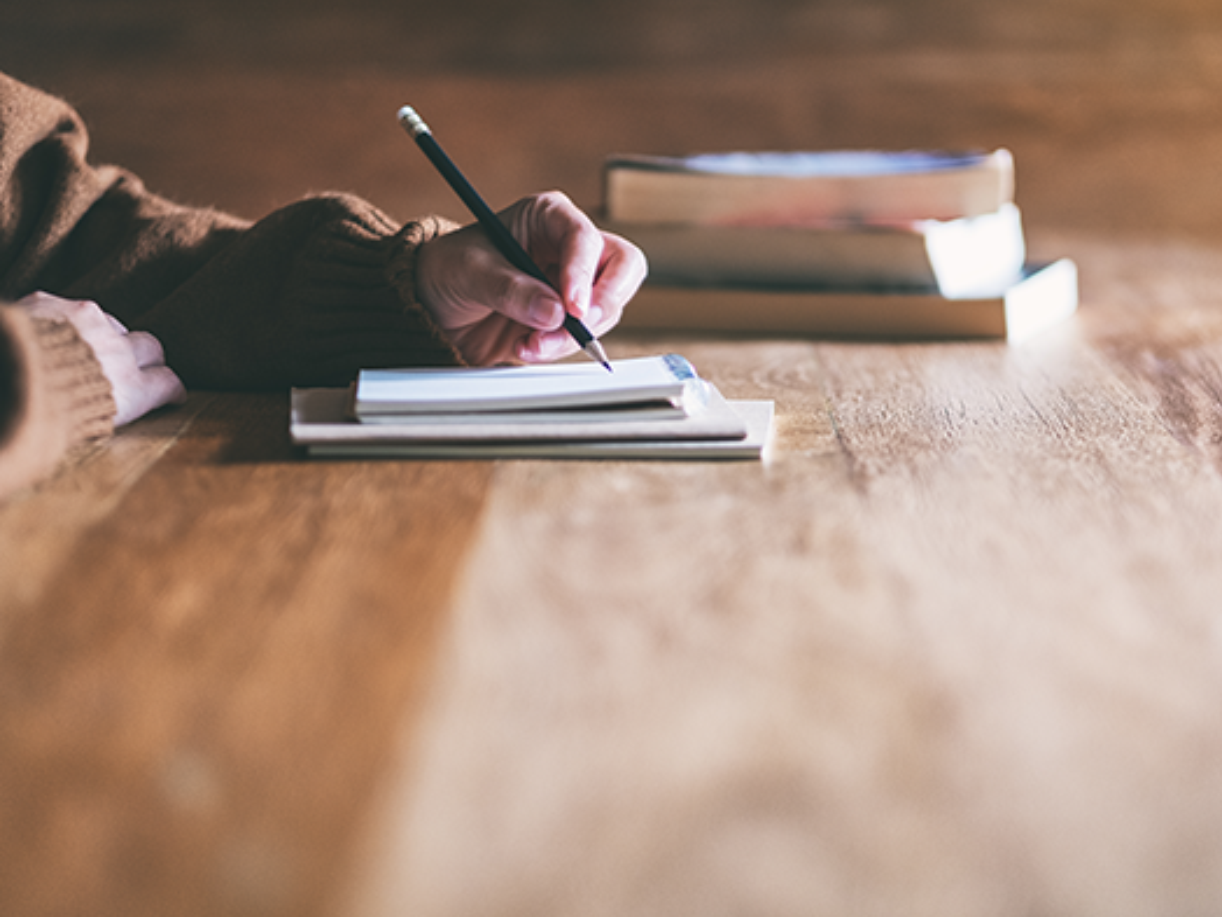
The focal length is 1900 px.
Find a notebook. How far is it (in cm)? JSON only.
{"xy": [530, 437], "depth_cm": 77.7}
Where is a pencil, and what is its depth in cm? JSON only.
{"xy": [493, 225], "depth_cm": 86.1}
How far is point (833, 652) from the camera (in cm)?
61.9
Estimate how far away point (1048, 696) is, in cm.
59.5
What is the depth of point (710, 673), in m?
0.606
